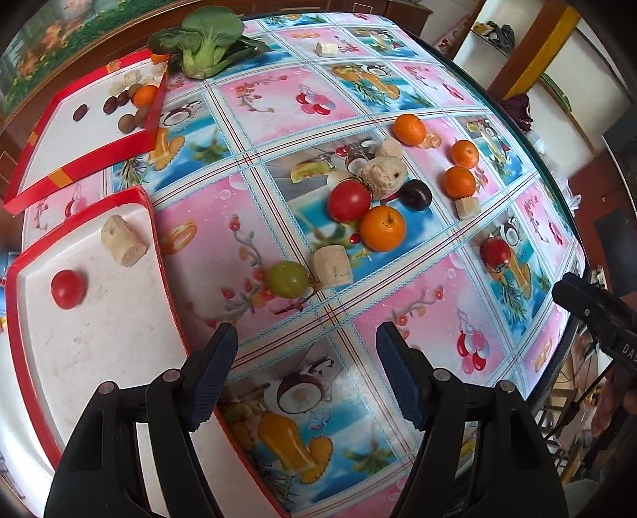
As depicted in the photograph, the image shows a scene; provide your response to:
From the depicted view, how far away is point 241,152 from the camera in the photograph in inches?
8.05

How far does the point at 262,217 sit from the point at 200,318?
0.297ft

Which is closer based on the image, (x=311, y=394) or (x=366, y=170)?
(x=311, y=394)

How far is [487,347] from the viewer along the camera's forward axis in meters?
0.176

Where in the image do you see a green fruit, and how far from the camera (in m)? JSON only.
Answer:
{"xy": [287, 279], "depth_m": 0.156}

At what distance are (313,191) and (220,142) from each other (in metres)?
0.105

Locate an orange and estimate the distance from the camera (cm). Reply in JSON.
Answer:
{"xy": [382, 228], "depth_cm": 16.8}

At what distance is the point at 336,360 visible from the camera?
0.538ft

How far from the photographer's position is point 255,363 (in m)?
0.158

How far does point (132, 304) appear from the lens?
5.95 inches

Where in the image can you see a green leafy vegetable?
[207, 40]

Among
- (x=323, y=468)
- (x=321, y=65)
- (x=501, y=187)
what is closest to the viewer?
(x=323, y=468)

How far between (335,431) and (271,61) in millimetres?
426

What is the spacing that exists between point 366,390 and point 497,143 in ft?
1.343

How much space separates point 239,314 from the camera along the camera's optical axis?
16.7 cm

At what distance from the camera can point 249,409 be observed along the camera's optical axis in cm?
14.7

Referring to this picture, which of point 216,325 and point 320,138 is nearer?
point 216,325

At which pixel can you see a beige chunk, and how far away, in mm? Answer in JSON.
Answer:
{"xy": [124, 239], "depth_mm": 142}

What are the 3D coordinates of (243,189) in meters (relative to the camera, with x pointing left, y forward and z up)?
(0.052, 0.193, 0.060)

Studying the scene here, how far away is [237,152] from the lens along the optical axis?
0.204 meters

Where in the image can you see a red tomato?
[68, 289]

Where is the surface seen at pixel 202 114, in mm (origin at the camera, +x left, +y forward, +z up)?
(115, 218, 162)
